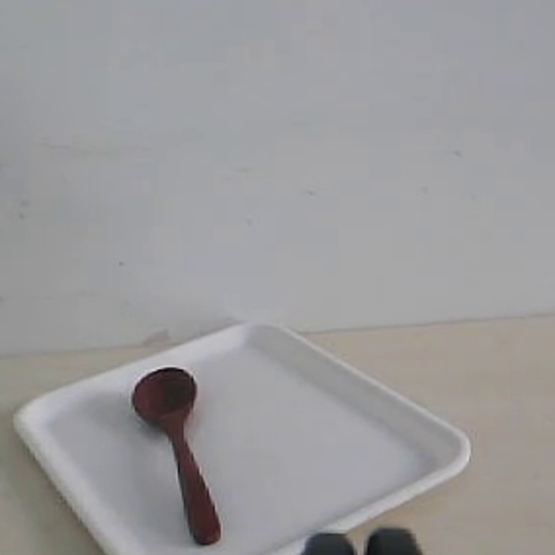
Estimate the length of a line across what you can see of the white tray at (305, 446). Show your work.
True span ≈ 19.3 cm
Edges: (82, 519), (365, 377)
Span in pixels = √((365 - 82)² + (519 - 377)²) = 317 px
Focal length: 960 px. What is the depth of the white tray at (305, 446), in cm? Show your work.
Depth = focal length · true span / span in pixels = 960 · 19.3 / 317 = 58.4 cm
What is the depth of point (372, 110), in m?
0.628
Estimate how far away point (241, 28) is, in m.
0.606
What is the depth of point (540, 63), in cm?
60.9
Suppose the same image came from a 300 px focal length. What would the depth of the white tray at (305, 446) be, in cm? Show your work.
Depth = focal length · true span / span in pixels = 300 · 19.3 / 317 = 18.3 cm
